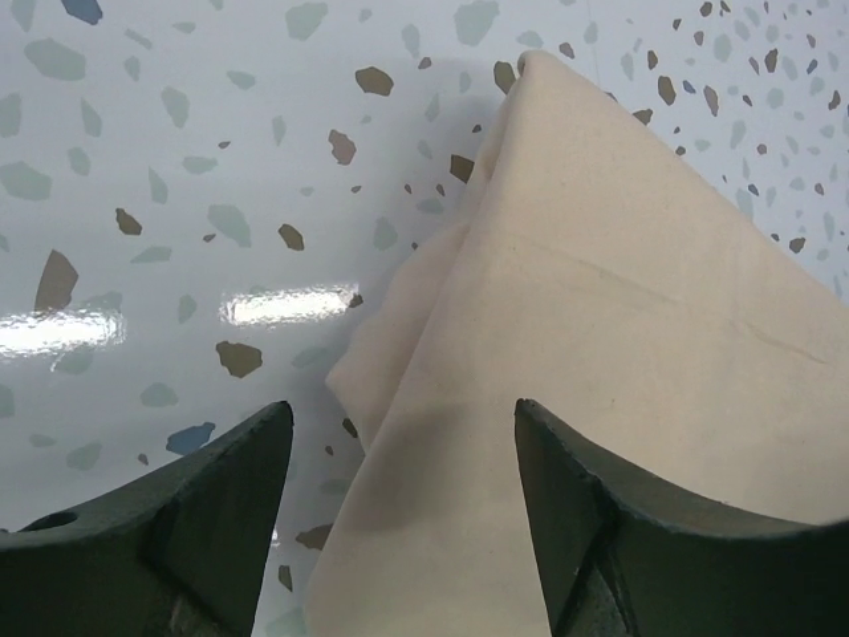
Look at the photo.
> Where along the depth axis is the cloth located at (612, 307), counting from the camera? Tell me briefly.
Approximately 21.3 cm.
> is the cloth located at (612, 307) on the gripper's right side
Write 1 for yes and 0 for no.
1
